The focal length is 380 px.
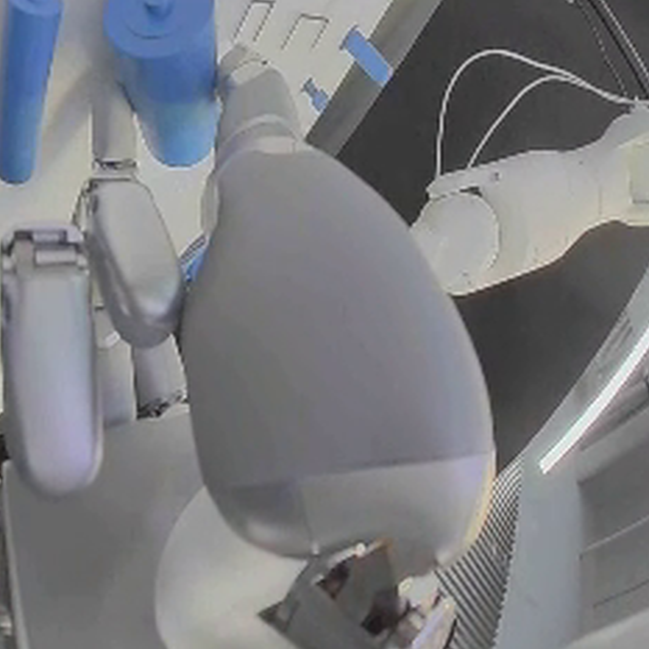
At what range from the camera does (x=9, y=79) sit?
0.056m

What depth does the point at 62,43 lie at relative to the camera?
0.073 meters

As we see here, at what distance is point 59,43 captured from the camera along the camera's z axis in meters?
0.071

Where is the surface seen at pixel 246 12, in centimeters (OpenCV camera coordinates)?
(-2.7, -10.3, 13.1)

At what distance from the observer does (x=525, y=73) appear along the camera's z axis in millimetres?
637

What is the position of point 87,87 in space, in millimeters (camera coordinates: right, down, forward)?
(-75, -60, 92)

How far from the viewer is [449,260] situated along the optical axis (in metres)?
0.397

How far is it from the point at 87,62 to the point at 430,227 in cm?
36.2

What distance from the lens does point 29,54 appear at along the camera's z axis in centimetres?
5.4

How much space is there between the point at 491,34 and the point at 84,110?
76.7cm

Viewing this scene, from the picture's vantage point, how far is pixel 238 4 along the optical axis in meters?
0.128

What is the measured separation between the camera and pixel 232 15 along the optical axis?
0.131 metres

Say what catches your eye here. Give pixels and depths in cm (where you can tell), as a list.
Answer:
- thick blue cylinder (165, 57)
- thin blue peg (29, 76): 5.8 cm

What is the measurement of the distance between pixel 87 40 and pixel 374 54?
236mm
